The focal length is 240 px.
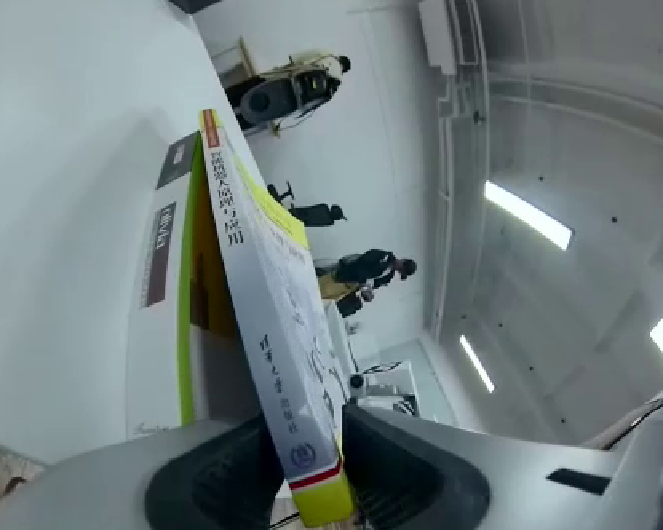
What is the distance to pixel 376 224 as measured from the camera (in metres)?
3.949

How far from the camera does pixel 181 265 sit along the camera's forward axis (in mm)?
108

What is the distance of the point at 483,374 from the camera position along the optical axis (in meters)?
3.504

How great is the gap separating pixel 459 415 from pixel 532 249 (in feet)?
10.960

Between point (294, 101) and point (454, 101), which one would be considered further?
point (454, 101)

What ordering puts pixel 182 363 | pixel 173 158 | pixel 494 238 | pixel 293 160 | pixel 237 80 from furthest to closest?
1. pixel 494 238
2. pixel 293 160
3. pixel 237 80
4. pixel 173 158
5. pixel 182 363

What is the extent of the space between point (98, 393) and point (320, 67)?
229.9 cm

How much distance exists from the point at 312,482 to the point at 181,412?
0.056 meters

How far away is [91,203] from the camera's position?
8.8 centimetres

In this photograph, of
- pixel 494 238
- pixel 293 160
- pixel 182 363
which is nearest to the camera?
pixel 182 363

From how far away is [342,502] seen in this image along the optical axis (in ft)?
0.212

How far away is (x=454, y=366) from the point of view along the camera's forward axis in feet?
15.915

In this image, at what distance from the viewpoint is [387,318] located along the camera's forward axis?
533.2cm

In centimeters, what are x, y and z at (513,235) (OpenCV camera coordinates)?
(280.6, -50.3, 331.5)

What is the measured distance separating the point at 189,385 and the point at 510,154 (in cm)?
393.9

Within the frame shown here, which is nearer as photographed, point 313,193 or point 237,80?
point 237,80

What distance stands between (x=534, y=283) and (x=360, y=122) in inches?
133.18

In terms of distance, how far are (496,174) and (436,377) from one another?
4.091 m

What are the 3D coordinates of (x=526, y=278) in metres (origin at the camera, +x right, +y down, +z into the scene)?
(3.008, 0.147, 3.227)

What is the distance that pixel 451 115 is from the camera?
264.4cm

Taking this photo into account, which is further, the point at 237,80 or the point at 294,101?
the point at 237,80

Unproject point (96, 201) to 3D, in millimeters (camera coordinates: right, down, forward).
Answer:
(-119, -36, 92)

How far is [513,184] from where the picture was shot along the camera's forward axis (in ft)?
9.485
